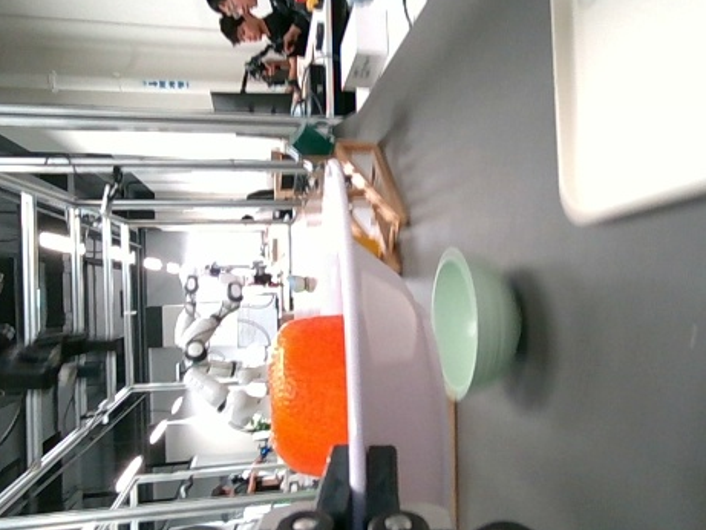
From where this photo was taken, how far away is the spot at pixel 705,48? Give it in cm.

Approx. 29.6 cm

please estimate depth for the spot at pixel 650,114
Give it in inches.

Approx. 13.4 in

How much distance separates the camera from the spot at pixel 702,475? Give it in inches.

Approx. 11.9 in

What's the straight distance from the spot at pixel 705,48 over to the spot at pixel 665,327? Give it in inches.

Approx. 6.0 in

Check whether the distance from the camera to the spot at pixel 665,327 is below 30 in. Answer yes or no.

Yes

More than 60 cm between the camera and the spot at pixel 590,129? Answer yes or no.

No

